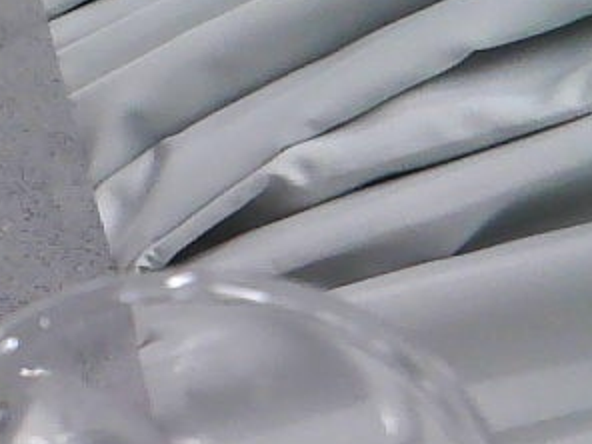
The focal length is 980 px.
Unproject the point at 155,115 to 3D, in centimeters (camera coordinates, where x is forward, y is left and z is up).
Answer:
(64.7, 9.3, 7.0)

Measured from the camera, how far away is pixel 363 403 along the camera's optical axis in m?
0.120

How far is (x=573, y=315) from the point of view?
1.895 feet

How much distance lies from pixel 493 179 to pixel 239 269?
15.9 cm

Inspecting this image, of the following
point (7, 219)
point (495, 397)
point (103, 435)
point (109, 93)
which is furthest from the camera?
point (109, 93)

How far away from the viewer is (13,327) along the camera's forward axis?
0.116m

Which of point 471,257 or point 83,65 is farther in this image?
point 83,65

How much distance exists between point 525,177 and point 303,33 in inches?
6.36

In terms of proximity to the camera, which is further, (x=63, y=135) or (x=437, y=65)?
(x=63, y=135)

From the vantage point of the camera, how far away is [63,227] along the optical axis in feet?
1.943

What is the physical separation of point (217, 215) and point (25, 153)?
123 millimetres

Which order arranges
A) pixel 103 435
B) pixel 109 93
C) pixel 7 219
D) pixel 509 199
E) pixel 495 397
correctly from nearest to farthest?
pixel 103 435 < pixel 7 219 < pixel 509 199 < pixel 495 397 < pixel 109 93

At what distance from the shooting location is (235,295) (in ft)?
0.416

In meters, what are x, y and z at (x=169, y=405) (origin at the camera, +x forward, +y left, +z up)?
(0.117, 0.015, -0.022)

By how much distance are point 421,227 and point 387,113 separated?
0.069 meters

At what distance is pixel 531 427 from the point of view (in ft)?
1.987

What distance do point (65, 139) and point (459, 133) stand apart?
0.821 feet

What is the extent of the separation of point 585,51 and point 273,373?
0.499 metres

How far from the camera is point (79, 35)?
0.670 m

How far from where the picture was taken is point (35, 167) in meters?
0.583

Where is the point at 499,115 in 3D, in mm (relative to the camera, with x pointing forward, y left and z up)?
(567, -112, 58)

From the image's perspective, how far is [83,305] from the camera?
0.388 ft

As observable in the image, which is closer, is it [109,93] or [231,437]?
[231,437]
